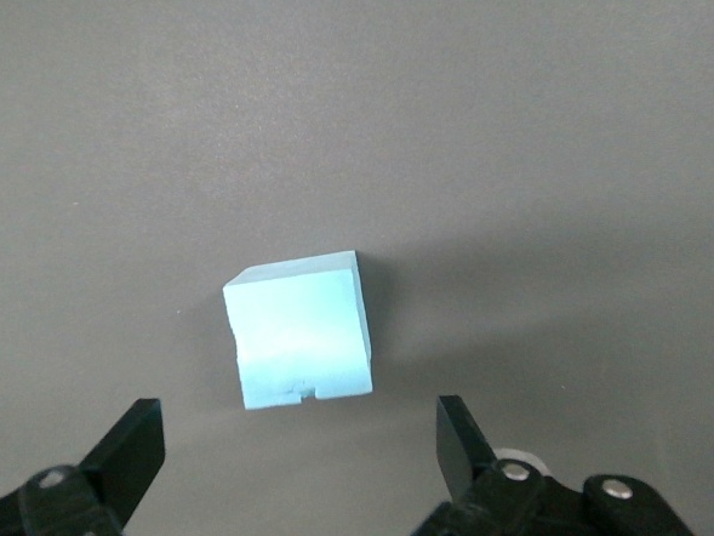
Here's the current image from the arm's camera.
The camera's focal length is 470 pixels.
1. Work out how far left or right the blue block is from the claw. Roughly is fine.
5 millimeters left
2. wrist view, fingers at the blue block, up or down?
up
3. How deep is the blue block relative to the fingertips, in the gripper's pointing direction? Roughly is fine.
52 millimeters
